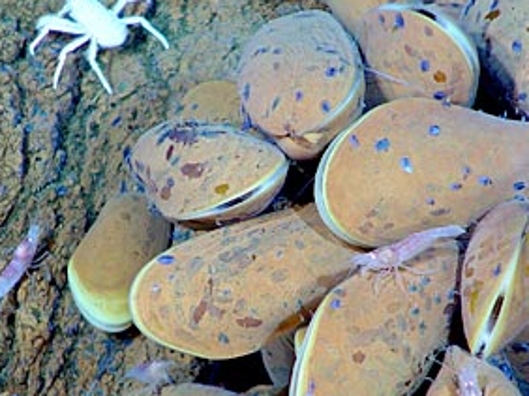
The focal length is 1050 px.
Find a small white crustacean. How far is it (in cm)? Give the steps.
Pixel: (92, 29)
Edge pixels: (34, 38), (145, 19)
Size in pixels = sqrt((145 - 34)^2 + (38 - 19)^2) = 113 px
Actual size: about 6.3 cm
Distance = focal length * actual size / size in pixels = 1050 * 6.3 / 113 = 58.5 cm
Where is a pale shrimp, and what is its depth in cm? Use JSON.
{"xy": [12, 273], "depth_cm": 55.0}
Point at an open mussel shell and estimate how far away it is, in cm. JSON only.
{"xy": [438, 169], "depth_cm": 48.1}
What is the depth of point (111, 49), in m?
0.614
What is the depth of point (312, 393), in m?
0.459
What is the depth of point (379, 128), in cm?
48.9
